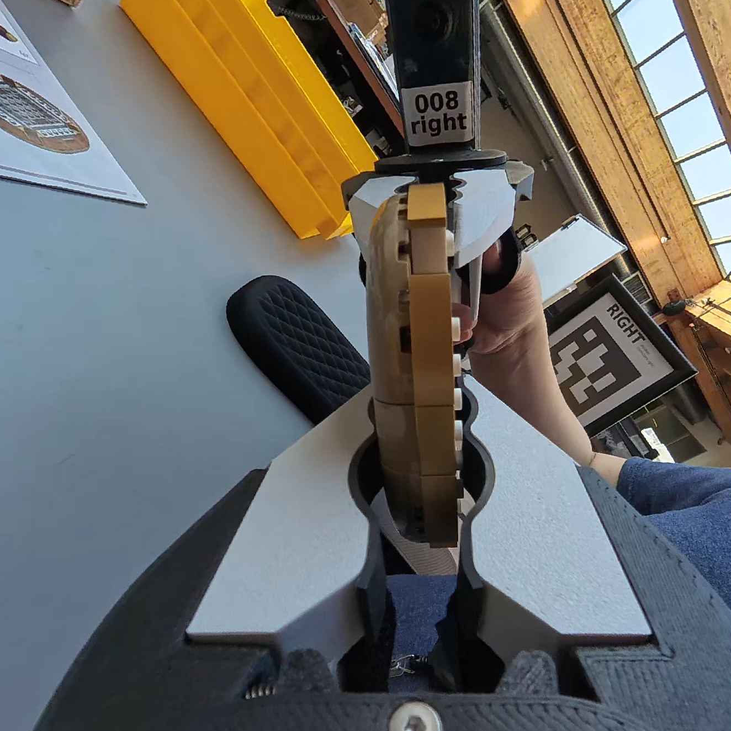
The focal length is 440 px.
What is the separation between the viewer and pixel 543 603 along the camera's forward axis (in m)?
0.060

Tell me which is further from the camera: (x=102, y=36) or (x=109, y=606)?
(x=102, y=36)

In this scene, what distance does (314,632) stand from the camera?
2.51 inches

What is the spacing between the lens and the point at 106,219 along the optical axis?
1.032ft

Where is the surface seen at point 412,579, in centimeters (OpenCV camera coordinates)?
(3.3, 14.8, 28.7)

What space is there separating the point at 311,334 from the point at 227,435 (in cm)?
14.5

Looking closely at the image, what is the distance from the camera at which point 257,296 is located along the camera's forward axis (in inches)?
14.45

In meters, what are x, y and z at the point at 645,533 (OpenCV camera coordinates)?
(0.050, 0.030, 0.069)

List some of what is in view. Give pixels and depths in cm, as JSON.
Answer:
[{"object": "grey table", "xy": [42, 407], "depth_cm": 20.7}, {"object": "open instruction booklet", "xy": [13, 121], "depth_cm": 30.2}]

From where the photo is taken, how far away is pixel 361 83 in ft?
5.574

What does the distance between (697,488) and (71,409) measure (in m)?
0.420

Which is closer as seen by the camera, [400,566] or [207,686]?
[207,686]

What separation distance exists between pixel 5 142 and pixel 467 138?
251mm

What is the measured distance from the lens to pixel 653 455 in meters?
2.540

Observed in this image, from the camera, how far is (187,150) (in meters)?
0.460

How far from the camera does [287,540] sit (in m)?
0.078

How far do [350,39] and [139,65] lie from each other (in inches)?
53.58
